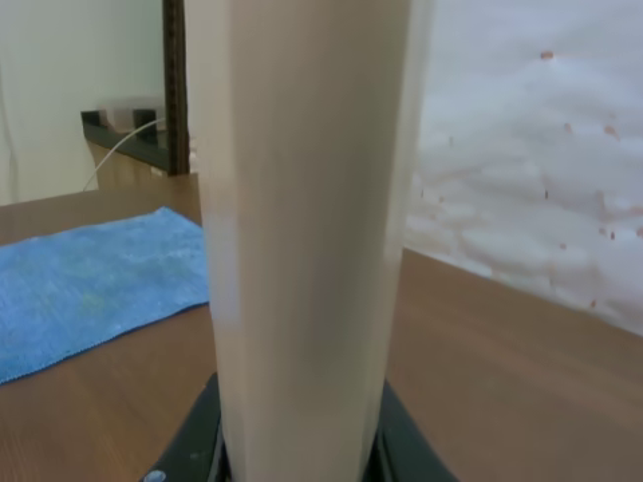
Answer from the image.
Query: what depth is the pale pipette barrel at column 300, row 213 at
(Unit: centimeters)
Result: 5.2 cm
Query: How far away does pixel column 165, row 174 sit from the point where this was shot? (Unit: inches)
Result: 43.7 in
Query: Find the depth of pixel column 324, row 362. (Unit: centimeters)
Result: 6.0 cm
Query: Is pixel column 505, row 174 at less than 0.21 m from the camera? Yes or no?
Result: no
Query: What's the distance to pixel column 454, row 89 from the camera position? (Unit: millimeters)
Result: 520 mm
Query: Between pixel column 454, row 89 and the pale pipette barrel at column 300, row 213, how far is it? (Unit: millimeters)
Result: 524 mm
